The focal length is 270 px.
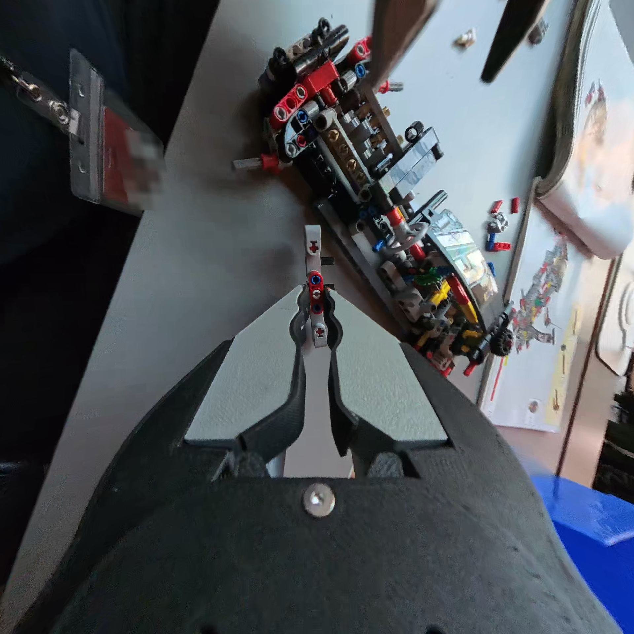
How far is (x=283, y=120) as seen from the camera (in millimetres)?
128

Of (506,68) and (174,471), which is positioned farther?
(506,68)

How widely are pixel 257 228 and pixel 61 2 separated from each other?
11.5 centimetres

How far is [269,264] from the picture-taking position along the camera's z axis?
0.160m

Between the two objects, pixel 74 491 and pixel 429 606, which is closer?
pixel 429 606

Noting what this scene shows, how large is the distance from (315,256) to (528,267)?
27.1 centimetres

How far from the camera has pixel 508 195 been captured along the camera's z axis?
0.269 metres

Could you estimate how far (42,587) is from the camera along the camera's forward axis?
0.403 feet

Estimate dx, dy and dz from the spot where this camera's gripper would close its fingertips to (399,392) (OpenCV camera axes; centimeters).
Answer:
(2.4, 3.6, -7.6)

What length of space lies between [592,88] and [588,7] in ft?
0.242

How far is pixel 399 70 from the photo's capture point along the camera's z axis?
0.189 meters

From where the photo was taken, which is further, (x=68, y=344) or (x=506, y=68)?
(x=506, y=68)

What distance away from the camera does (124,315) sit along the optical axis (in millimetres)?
128

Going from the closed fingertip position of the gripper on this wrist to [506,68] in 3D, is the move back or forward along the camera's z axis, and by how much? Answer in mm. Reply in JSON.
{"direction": "forward", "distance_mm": 92}

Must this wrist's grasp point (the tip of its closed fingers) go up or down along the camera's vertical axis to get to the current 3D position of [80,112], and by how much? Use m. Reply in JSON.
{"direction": "up", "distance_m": 0.075}

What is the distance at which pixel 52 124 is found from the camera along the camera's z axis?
11.6 centimetres

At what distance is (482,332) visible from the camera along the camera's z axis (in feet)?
0.616

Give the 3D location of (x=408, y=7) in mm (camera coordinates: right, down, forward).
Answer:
(29, -96, 83)

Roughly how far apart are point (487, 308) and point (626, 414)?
2285 millimetres

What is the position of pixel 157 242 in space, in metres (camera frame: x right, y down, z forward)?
(-0.079, -0.037, 0.131)

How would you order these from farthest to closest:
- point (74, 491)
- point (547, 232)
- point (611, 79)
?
point (611, 79) → point (547, 232) → point (74, 491)

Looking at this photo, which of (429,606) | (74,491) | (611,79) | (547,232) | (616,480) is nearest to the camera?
(429,606)

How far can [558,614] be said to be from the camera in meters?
0.038

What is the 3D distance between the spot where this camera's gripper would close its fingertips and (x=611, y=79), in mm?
498

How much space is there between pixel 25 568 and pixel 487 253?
0.375 meters

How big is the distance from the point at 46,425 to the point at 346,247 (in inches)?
7.58

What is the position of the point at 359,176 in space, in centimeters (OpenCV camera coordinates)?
(2.3, -7.5, 14.3)
